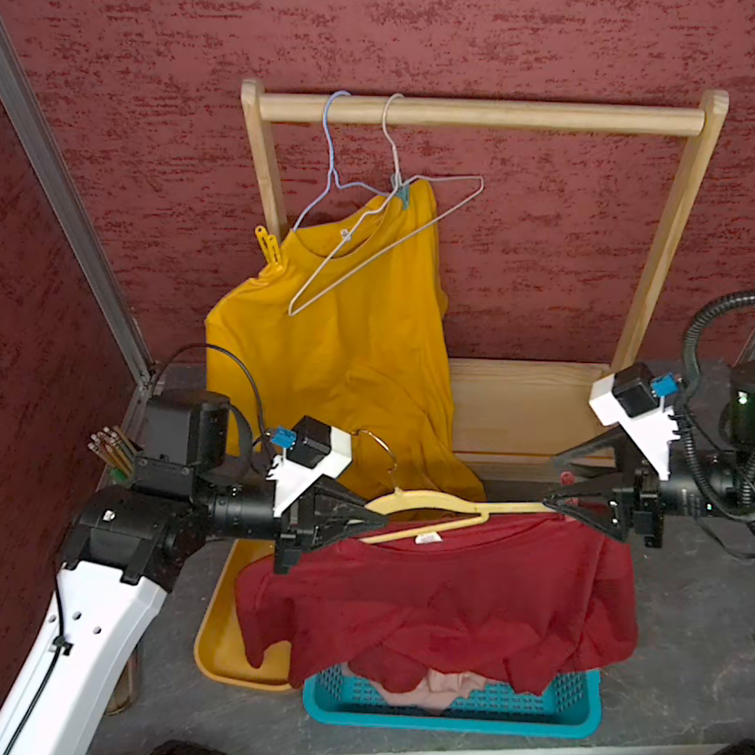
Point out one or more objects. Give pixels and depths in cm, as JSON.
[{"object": "white wire hanger", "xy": [425, 225], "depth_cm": 91.4}, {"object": "pink printed t-shirt", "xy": [438, 690], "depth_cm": 80.8}]
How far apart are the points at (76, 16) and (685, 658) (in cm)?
117.2
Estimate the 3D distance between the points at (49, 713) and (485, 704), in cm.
57.3
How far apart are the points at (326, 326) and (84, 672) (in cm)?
56.8
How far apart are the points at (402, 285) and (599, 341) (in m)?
0.439
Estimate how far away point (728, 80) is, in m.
0.849
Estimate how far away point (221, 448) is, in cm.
54.3
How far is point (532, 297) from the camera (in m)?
1.128
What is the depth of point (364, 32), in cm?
79.9
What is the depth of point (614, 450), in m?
0.569
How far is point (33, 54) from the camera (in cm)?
83.1
